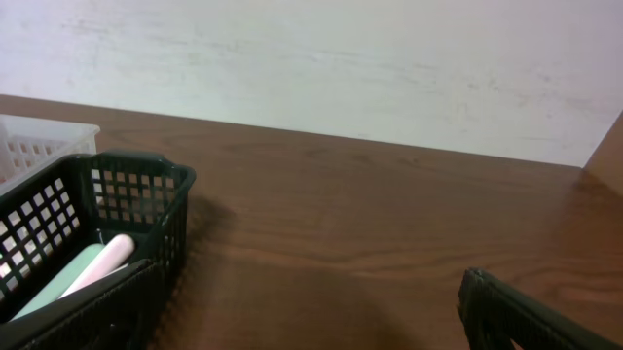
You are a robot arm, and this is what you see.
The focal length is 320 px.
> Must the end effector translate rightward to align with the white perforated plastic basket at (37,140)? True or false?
false
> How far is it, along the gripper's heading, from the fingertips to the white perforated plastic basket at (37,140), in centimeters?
25.0 centimeters
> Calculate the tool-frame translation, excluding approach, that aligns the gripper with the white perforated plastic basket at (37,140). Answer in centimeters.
left 29.6 centimeters / down 3.7 centimeters
